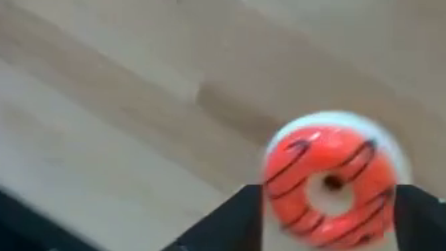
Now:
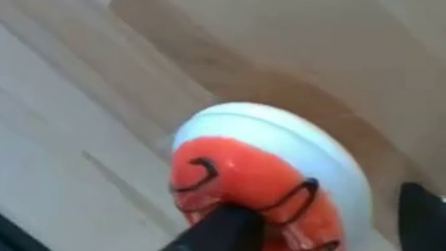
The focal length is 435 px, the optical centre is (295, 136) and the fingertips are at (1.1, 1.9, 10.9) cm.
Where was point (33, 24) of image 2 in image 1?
[144, 123]
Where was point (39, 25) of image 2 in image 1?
[147, 123]
